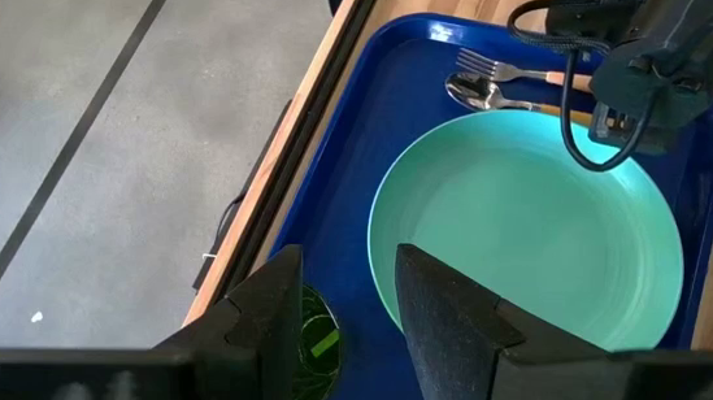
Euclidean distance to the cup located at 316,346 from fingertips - 0.171 metres
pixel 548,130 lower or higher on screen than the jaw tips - higher
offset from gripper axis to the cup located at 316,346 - left: 0.010 metres, down: 0.124 metres
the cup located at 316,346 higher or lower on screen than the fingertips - lower
